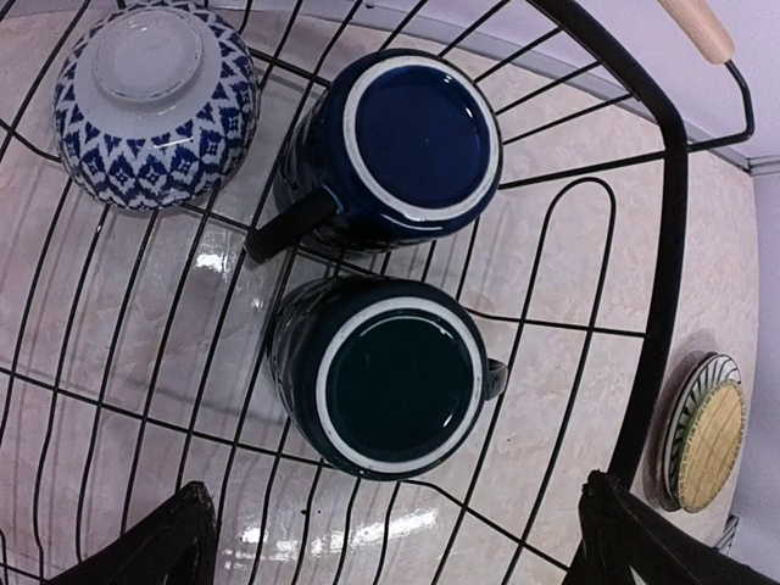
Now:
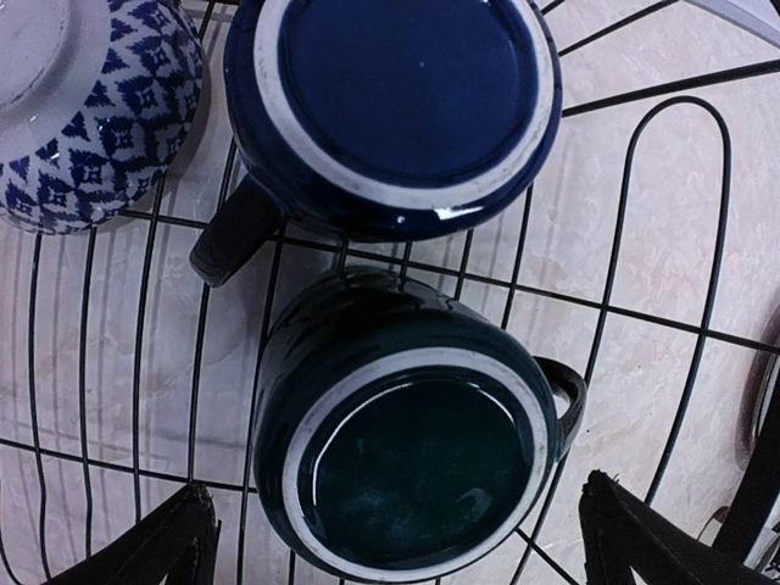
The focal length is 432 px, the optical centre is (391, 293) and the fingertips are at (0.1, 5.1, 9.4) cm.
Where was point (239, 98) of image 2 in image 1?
[328, 138]
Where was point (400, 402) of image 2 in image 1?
[395, 330]
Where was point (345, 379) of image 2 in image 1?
[366, 308]
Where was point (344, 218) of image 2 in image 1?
[376, 217]
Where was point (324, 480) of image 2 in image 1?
[342, 381]
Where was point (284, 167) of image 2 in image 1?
[350, 182]
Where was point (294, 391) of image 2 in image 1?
[331, 316]
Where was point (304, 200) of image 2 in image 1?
[354, 203]
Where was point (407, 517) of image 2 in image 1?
[391, 418]
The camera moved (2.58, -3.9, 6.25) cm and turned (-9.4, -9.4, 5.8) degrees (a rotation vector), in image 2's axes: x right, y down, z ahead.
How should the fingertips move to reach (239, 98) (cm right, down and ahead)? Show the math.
Match in image 1: (328, 138)
Lens distortion: noticeable, but triangulation still works here
Corrected for the turn = (328, 138) rotated by (9.4, 9.4, -5.8) degrees = (377, 59)
Shift in x = 377 − 239 = 138 px
Pixels from centre = 377 − 391 = -14 px
Depth = (focal length × move right − pixels from centre × move ahead) ÷ shift = (432 × 2.58 − (-14) × 6.25) ÷ 138 = (1114.56 − (-87.5)) ÷ 138 = 1202.06 ÷ 138 = 8.7 cm
Right of the camera ≈ -3.5 cm
Down from the camera ≈ -4.4 cm
From the fingertips = (right, down, depth) − fingertips = (-3.5, -4.4, 8.7) − (0.1, 5.1, 9.4) = (-3.6, -9.5, -0.7) cm
Is that point where the fingertips would close? no
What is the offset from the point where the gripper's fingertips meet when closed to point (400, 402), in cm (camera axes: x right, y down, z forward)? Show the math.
Match in image 1: (395, 330)
Lens distortion: small
Corrected for the turn = (395, 330) rotated by (9.4, 9.4, -5.8) degrees = (467, 255)
Shift in y = 255 − 402 = -147 px
Pixels from centre = 255 − 293 = -38 px
Depth = (focal length × move down − pixels from centre × move ahead) ÷ shift = (432 × (-3.9) − (-38) × 6.25) ÷ (-147) = (-1684.8 − (-237.5)) ÷ (-147) = -1447.3 ÷ (-147) = 9.8 cm
Right of the camera = (x − centre x) × depth ÷ focal length = (400 − 391) × 9.8 ÷ 432 = 0.2 cm
Down from the camera = (y − centre y) × depth ÷ focal length = (402 − 293) × 9.8 ÷ 432 = 2.5 cm
From the fingertips = (right, down, depth) − fingertips = (0.2, 2.5, 9.8) − (0.1, 5.1, 9.4) = (0.1, -2.6, 0.4) cm
Is that point where the fingertips would close? no
